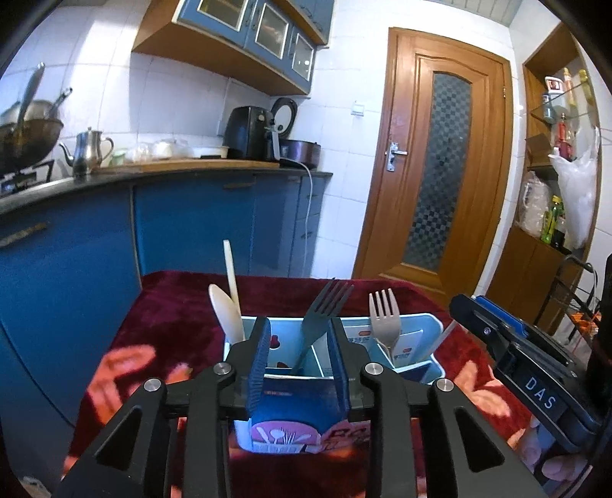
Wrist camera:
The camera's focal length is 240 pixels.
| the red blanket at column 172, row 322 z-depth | 29.4 centimetres. |
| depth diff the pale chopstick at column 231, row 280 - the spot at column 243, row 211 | -61.8 centimetres. |
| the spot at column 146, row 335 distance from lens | 25.7 centimetres. |
